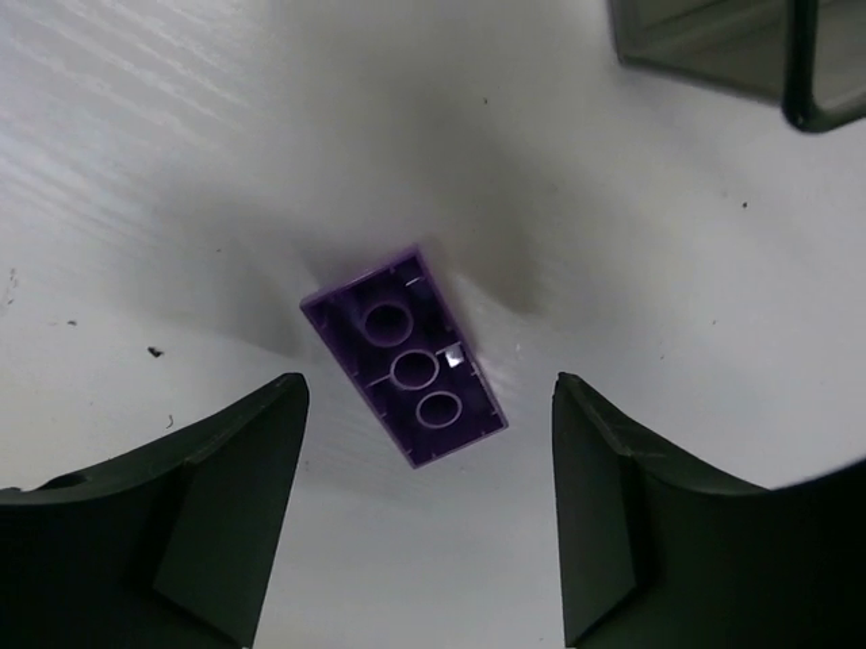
What distance separates the white table seen at x=164, y=162 from the camera?
=> Looks like 5.0 inches.
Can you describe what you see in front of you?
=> I see a purple toy brick lying upside down on a pale, slightly shiny surface with a few dark specks on it. My two dark gripper fingers are at the bottom left and bottom right of the view. Part of a container with a dark rim shows in the top right corner.
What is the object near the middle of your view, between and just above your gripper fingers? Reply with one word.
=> Brick
To pick up the purple brick seen at x=403, y=354, how wide is it across?
=> Roughly 1.2 inches.
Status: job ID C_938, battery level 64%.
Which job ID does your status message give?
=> C_938
